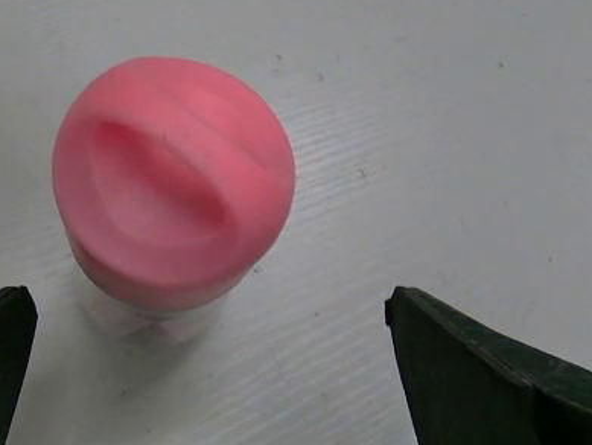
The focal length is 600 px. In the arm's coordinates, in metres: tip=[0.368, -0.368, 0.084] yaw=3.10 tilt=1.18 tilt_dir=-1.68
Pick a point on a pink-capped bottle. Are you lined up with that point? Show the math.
Pink-capped bottle: pixel (174, 160)
Going straight down, the gripper lands at: (210, 298)
Offset right in the picture ≈ -0.014 m
Offset up in the picture ≈ 0.008 m
Picture right, in the arm's axes = (cos(yaw), sin(yaw)) = (cos(3.10), sin(3.10)) = (-0.999, 0.042)
Picture up, in the arm's axes = (-sin(yaw), cos(yaw)) = (-0.042, -0.999)
Move = offset right * picture right + offset up * picture up = -0.014 * (-0.999, 0.042) + 0.008 * (-0.042, -0.999) = (0.014, -0.009) m
New position = tip + move = (0.368, -0.368) + (0.014, -0.009) = (0.382, -0.377) m
Distance to move = sqrt(0.014^2 + (-0.009)^2) = 0.017 m
Lined up (within 0.02 m)? 0.017 < 0.02, so yes
